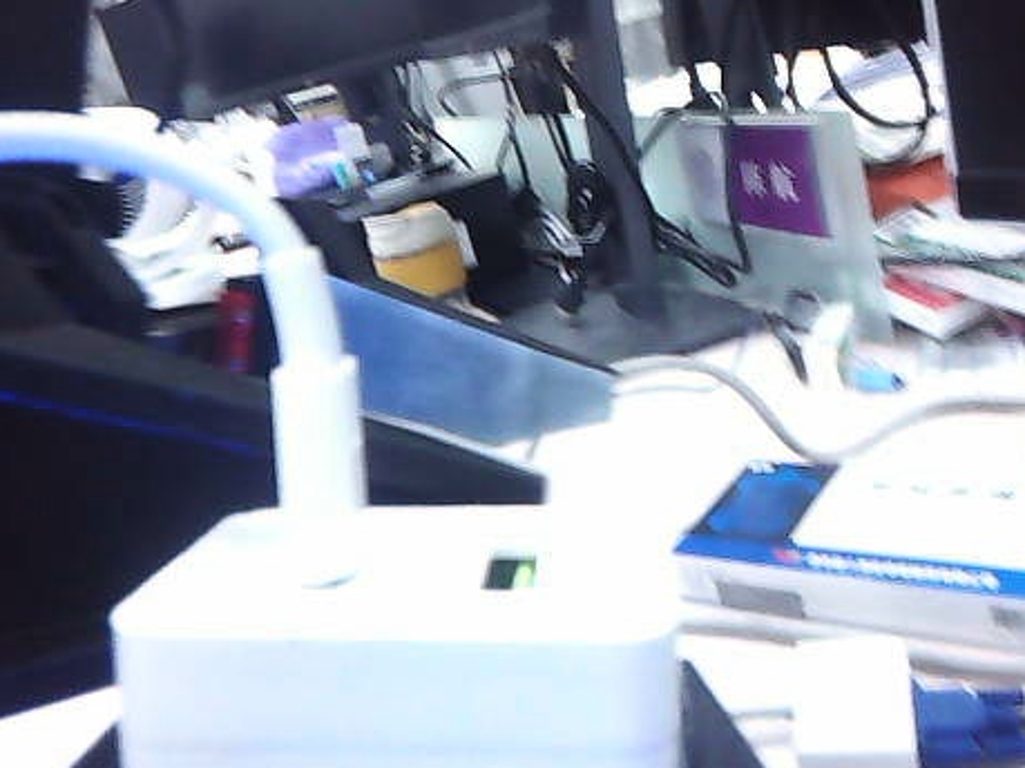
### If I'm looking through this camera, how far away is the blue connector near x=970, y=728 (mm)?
334 mm

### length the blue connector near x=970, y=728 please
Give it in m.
0.035 m

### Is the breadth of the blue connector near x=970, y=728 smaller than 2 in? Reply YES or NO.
YES

